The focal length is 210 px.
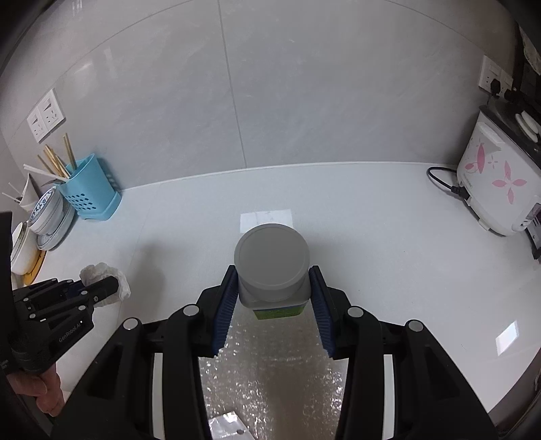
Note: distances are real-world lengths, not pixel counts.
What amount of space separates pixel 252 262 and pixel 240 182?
305 mm

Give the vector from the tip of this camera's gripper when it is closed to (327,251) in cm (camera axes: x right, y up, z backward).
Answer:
(7.0, -0.6, -15.1)

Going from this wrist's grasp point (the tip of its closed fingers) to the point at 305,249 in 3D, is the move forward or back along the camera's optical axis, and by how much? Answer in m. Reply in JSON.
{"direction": "back", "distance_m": 0.030}

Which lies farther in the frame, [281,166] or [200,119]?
[281,166]

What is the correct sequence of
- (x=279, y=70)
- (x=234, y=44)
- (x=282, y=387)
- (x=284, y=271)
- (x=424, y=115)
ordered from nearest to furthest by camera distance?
(x=284, y=271) → (x=282, y=387) → (x=234, y=44) → (x=279, y=70) → (x=424, y=115)

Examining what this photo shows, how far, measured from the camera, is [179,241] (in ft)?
1.010

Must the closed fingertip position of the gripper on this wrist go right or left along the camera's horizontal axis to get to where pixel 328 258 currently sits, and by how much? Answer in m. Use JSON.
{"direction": "right", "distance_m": 0.070}

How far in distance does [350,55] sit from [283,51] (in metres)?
0.104

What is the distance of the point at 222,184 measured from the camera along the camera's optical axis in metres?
0.381

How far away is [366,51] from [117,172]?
544 millimetres

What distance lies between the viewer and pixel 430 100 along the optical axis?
0.878ft

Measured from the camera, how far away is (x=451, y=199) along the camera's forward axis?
32.3 cm

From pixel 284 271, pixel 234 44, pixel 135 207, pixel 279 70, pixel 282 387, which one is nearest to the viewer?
pixel 284 271

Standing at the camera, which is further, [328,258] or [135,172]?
[135,172]

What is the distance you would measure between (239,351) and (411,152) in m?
0.486

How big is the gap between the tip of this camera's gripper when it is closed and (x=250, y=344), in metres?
0.135

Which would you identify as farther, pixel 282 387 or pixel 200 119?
pixel 200 119

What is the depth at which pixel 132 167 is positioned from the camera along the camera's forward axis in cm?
36.5

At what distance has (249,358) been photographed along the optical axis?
0.197 metres

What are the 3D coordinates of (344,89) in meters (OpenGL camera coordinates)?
(0.111, 0.213, -0.277)

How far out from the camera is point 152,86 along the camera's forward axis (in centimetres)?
24.3

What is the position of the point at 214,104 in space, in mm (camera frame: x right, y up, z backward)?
(-99, 189, -291)

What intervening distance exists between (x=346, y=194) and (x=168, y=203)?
33.0 centimetres

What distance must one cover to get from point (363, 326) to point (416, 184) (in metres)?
0.402

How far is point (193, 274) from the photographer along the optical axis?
270mm

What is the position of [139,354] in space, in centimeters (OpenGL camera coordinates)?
(-4.7, -4.6, -4.9)

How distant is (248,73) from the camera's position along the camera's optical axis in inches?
10.07
